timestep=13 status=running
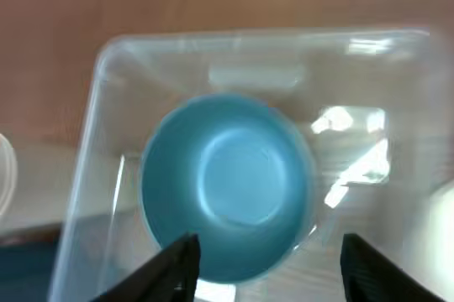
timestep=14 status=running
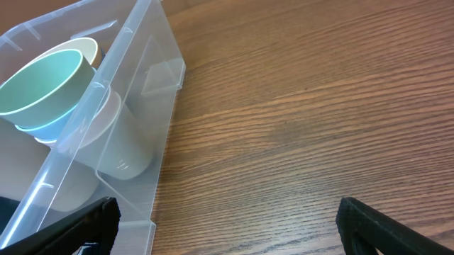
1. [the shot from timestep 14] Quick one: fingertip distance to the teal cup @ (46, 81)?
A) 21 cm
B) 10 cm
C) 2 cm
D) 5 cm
A
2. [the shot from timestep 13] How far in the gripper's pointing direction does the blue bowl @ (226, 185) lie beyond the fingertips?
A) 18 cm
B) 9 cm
A
